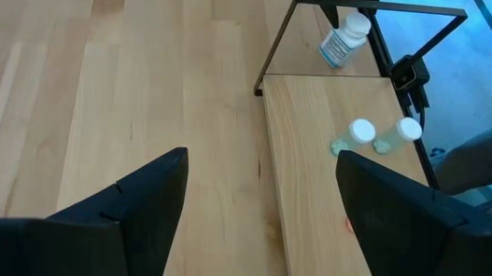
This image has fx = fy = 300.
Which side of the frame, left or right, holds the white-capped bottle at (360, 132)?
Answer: Right.
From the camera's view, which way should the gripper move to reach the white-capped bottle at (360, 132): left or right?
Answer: Right.
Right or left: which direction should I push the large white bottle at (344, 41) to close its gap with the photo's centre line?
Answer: Left.
